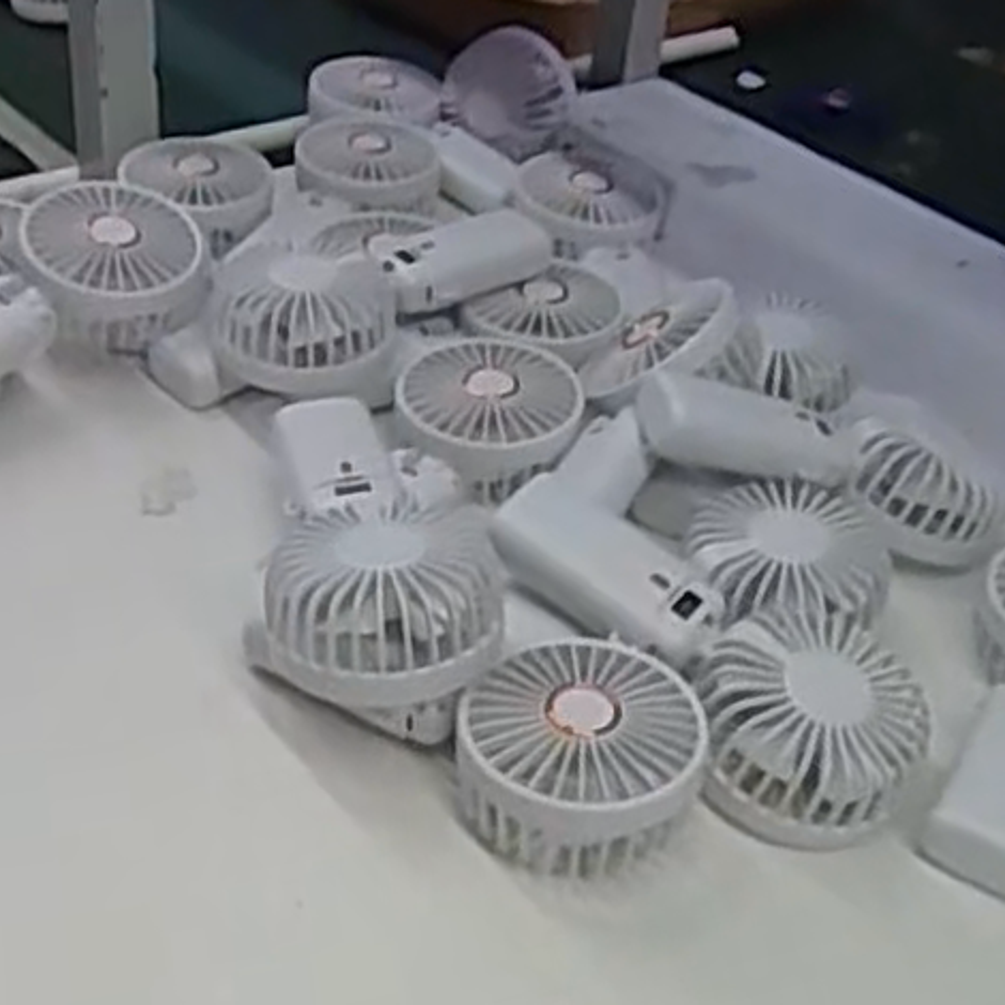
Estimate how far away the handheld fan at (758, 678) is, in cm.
56.6
